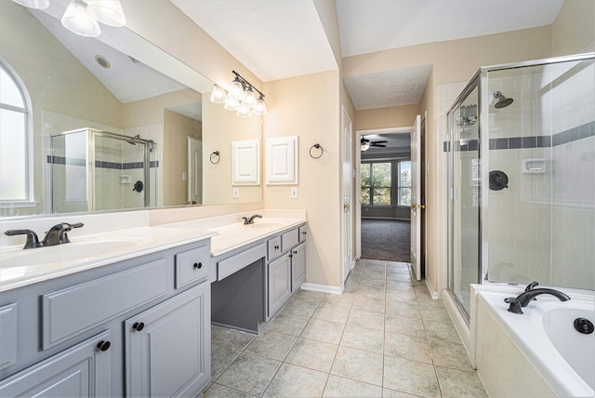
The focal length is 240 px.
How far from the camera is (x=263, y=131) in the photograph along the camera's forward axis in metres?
2.84

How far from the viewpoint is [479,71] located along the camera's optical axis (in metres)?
1.75

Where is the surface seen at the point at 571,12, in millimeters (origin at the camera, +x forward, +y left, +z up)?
(2018, -2274, 1548)

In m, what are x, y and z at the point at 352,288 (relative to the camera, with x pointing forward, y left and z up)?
(2.77, -0.63, -1.02)

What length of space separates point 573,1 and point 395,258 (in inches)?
131

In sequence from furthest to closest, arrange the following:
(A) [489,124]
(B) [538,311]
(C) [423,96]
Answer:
(C) [423,96] > (A) [489,124] > (B) [538,311]

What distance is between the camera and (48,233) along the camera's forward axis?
101 centimetres

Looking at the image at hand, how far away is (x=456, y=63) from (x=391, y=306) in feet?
8.24

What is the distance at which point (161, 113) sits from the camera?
1.66 metres

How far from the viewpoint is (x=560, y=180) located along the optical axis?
2035 mm

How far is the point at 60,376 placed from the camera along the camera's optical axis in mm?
724

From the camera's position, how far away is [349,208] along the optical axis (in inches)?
127

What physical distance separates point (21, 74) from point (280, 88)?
2.13 metres

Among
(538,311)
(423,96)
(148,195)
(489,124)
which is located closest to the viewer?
(538,311)

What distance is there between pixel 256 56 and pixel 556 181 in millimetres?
2887

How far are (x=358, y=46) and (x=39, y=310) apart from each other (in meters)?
3.19

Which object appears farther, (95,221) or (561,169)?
(561,169)

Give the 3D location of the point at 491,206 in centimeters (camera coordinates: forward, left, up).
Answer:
(225, -180, -7)

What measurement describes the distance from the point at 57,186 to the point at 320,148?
2.07 m

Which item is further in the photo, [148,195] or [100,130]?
[148,195]

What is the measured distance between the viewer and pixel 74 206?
1.20 metres

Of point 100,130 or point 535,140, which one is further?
point 535,140

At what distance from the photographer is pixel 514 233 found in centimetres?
224
